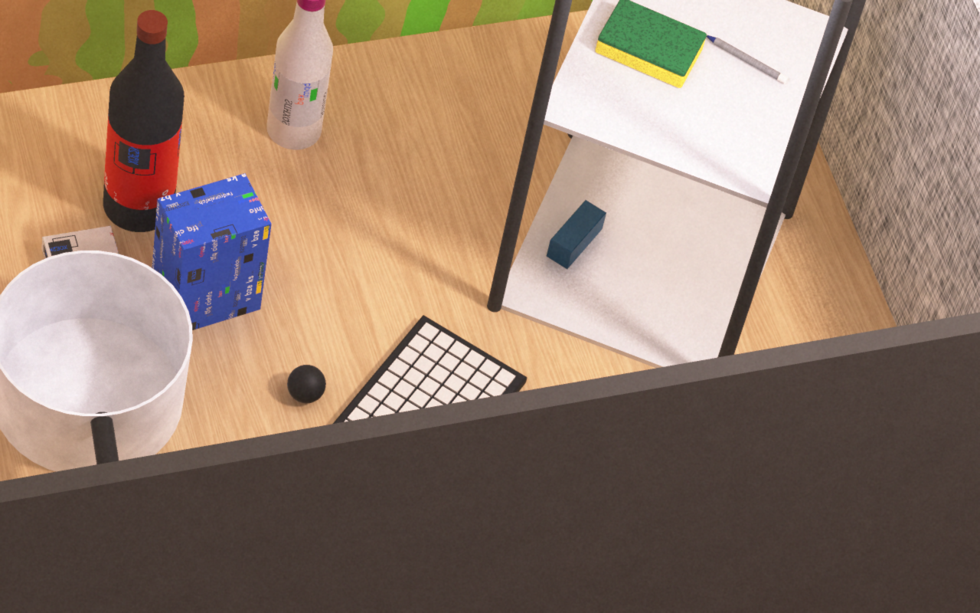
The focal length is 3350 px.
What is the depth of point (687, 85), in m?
3.33
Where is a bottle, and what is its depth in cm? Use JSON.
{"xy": [143, 130], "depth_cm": 340.0}
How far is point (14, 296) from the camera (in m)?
3.36
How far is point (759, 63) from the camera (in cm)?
335.2
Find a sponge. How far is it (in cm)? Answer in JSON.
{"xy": [651, 42], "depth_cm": 332.6}
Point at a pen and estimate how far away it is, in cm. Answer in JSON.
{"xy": [748, 59], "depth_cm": 335.4}
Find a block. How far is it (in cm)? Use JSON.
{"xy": [576, 234], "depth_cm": 356.6}
